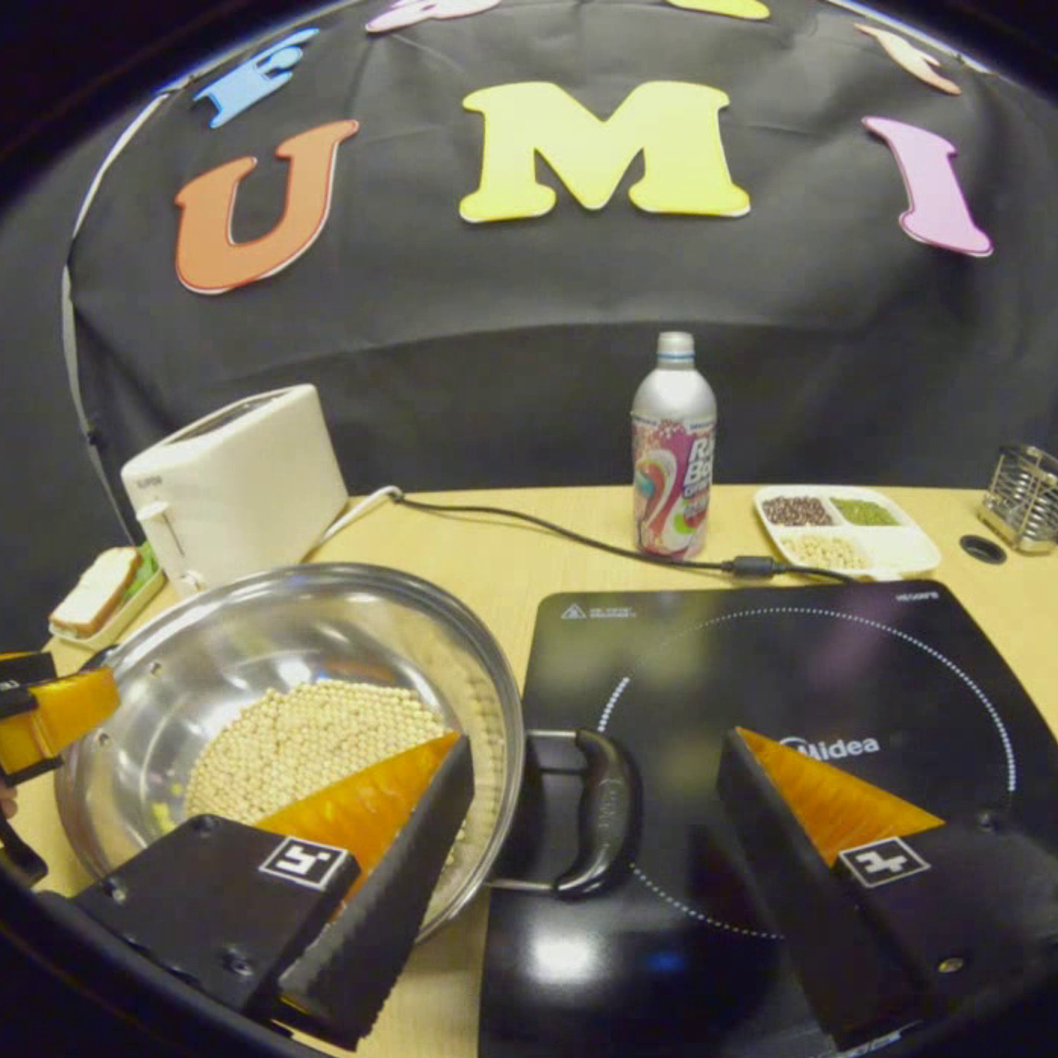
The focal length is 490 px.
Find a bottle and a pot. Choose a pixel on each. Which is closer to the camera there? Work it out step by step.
Bottle: pixel (673, 447), depth ≈ 35.1 cm
Pot: pixel (299, 638), depth ≈ 26.0 cm
Compare the depths: 26.0 < 35.1
Answer: pot
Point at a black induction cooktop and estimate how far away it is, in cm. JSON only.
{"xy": [831, 682], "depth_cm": 21.6}
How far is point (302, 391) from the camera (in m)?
0.417
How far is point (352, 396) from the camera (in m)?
0.585
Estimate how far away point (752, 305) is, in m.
0.514
